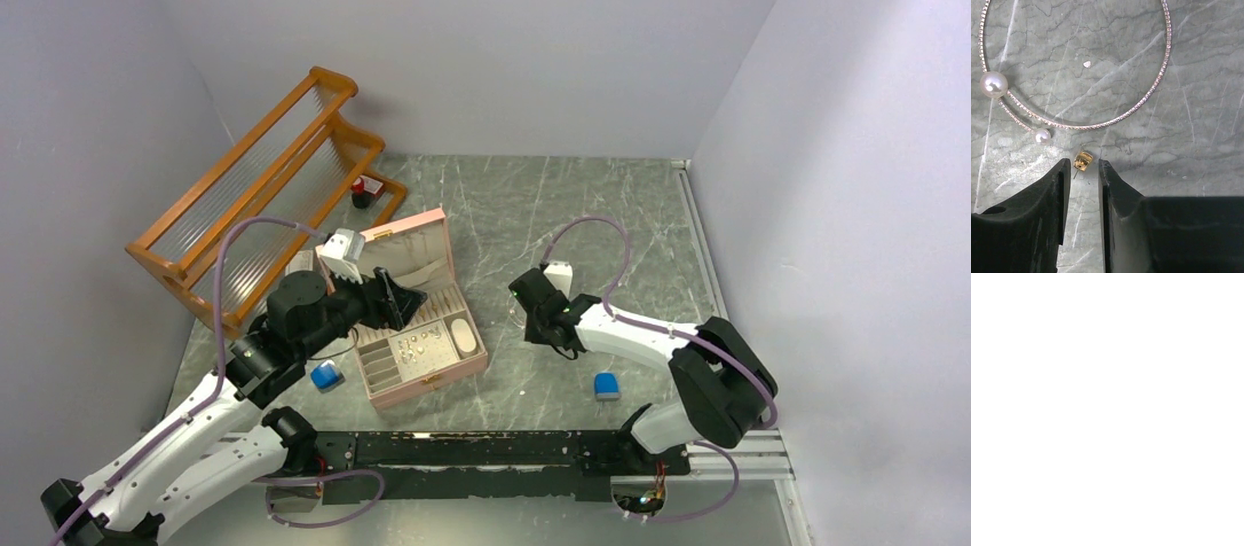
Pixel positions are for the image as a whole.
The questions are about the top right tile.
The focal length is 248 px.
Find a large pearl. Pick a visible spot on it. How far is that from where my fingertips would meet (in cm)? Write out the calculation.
Where the fingertips would meet: at (1084, 166), depth: about 14.9 cm
Large pearl: at (994, 85), depth: about 13.9 cm
Forward = object depth - fingertip depth = 13.9 - 14.9 = -1.0 cm
Right of the fingertips: about -5.0 cm
Down from the fingertips: about -4.7 cm
Total distance = sqrt(forward^2 + right^2 + down^2) = sqrt((-1.0)^2 + (-5.0)^2 + (-4.7)^2) = 6.9 cm
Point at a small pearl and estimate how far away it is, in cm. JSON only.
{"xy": [1043, 136], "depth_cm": 15.2}
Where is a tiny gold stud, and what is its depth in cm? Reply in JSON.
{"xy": [1082, 160], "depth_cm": 16.1}
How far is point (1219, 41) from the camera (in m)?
0.137
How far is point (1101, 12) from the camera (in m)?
0.137
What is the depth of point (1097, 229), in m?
0.179
